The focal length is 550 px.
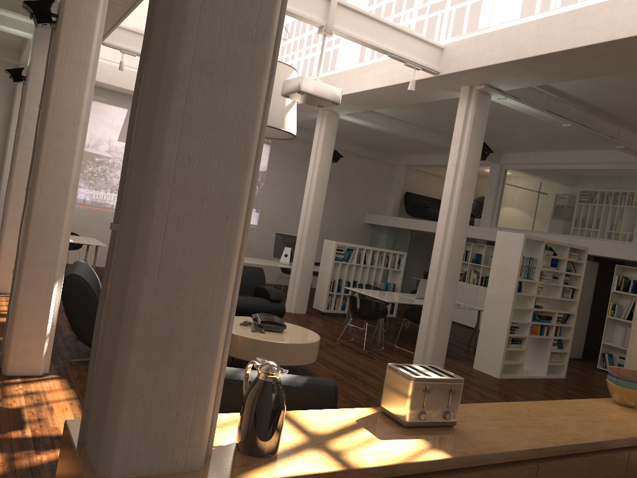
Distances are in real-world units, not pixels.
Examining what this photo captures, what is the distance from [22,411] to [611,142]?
37.3ft

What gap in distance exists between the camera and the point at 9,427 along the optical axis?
486 cm

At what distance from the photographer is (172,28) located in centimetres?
198

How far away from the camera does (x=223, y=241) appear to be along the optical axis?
213 centimetres

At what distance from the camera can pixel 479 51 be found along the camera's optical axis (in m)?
8.36

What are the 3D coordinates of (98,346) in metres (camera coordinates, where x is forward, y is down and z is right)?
(2.26, 0.44, -0.90)

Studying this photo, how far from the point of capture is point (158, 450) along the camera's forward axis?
209cm

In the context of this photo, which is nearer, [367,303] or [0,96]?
[367,303]

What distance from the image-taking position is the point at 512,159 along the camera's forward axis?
16370 millimetres

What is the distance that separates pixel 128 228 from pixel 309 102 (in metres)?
6.41

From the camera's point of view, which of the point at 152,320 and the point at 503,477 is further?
the point at 503,477

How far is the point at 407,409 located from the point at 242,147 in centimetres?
180

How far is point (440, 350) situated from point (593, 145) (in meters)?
7.56

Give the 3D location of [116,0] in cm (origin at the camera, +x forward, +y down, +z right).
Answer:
(816, -353, -299)

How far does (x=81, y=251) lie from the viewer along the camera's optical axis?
15.6 metres

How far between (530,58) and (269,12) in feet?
21.3

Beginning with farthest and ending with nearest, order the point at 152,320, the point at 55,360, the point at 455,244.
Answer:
1. the point at 455,244
2. the point at 55,360
3. the point at 152,320

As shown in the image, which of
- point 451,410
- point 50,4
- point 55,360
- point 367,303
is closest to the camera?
point 451,410

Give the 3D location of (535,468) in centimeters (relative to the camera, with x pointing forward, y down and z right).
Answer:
(316, 131, 125)

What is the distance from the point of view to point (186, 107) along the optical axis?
2004mm

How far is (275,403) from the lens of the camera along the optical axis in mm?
2407

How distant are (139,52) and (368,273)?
7.55 metres

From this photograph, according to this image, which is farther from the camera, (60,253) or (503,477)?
(60,253)
